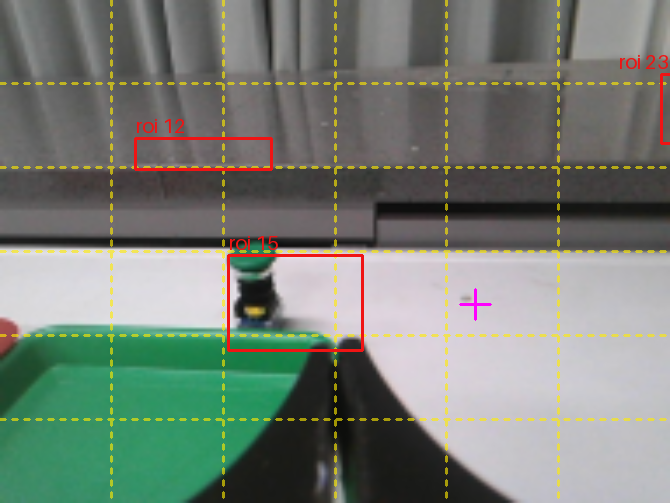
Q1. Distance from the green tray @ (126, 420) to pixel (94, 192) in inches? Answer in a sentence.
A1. The green tray @ (126, 420) lies at a distance from pixel (94, 192) of about 11.5 inches.

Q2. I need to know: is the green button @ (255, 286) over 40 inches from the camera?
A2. Nope.

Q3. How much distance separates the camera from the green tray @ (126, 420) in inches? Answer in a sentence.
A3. The camera sees the green tray @ (126, 420) at a depth of 13.8 inches.

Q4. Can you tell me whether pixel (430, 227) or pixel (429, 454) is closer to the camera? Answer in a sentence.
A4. Out of pixel (430, 227) and pixel (429, 454), closest to the camera is pixel (429, 454).

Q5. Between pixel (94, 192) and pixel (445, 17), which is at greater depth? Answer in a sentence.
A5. Looking at pixel (94, 192) and pixel (445, 17), the one further back is pixel (445, 17).

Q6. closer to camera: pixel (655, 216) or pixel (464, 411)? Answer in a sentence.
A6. In the depth comparison of pixel (655, 216) and pixel (464, 411), the closer one is pixel (464, 411).

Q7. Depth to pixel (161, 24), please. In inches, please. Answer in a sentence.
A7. From the viewpoint of this photo, pixel (161, 24) is 46.8 inches away.

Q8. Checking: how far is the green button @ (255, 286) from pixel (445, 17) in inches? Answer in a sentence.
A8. The vector from the green button @ (255, 286) to pixel (445, 17) has a length of 38.4 inches.

